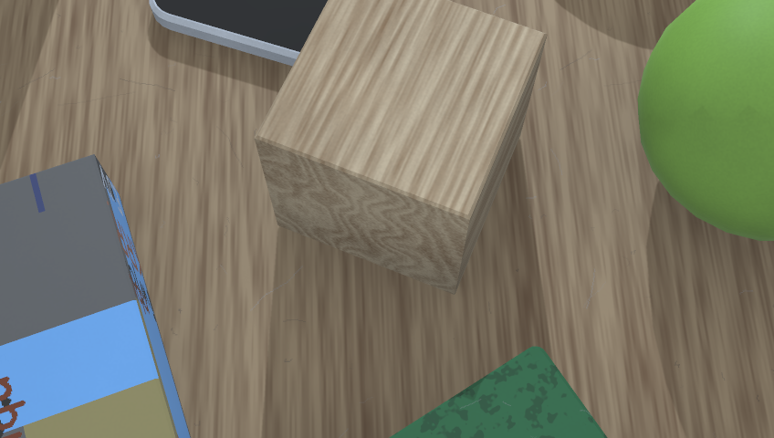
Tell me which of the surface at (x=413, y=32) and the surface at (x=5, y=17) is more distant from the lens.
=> the surface at (x=5, y=17)
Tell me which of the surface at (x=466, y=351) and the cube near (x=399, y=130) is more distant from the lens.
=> the surface at (x=466, y=351)
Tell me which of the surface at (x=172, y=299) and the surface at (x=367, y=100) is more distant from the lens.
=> the surface at (x=172, y=299)
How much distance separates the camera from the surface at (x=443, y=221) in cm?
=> 24cm
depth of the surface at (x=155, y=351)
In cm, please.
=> 25cm
